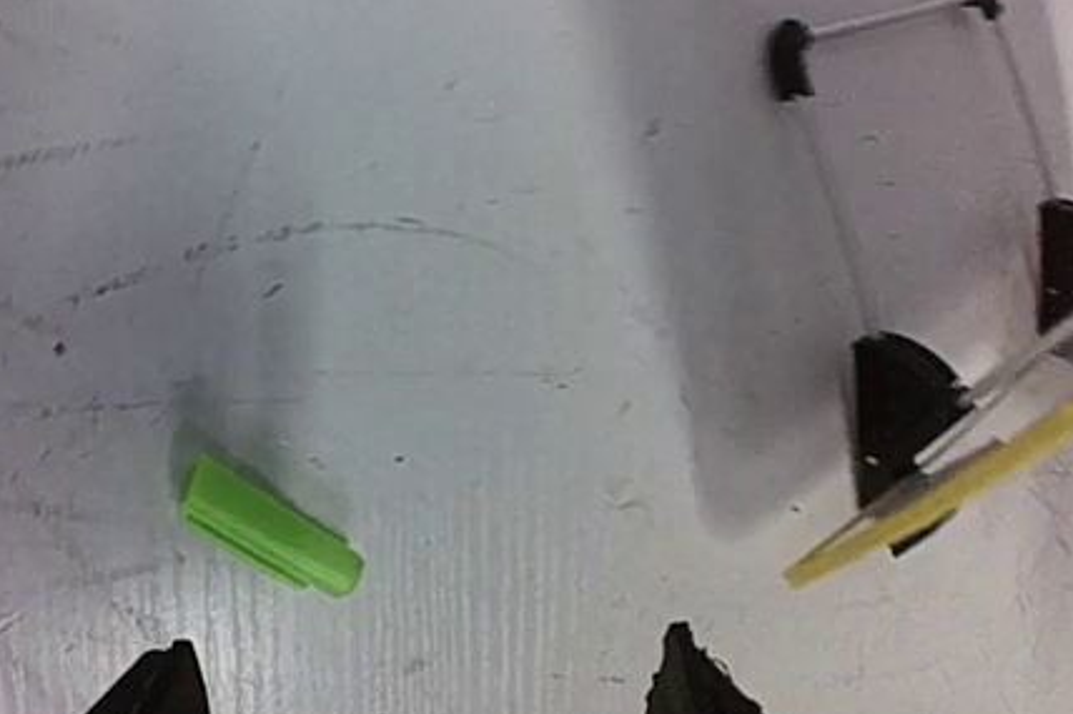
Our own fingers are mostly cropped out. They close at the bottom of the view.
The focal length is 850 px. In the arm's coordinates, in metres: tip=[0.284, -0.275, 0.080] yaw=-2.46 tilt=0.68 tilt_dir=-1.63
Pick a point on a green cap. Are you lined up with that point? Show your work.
Green cap: pixel (229, 509)
Going straight down, the gripper lands at: (247, 525)
Gap right in the picture ≈ -0.003 m
Gap up in the picture ≈ 0.004 m
Picture right, in the arm's axes = (cos(yaw), sin(yaw)) = (cos(-2.46), sin(-2.46)) = (-0.777, -0.630)
Picture up, in the arm's axes = (-sin(yaw), cos(yaw)) = (0.630, -0.777)
Move = gap right × picture right + gap up × picture up = -0.003 × (-0.777, -0.630) + 0.004 × (0.630, -0.777) = (0.005, -0.001) m
Target = tip + move = (0.284, -0.275) + (0.005, -0.001) = (0.289, -0.276) m
Length of the move = √(0.005² + (-0.001)²) = 0.005 m
Lined up (within 0.02 m)? 0.005 < 0.02, so yes
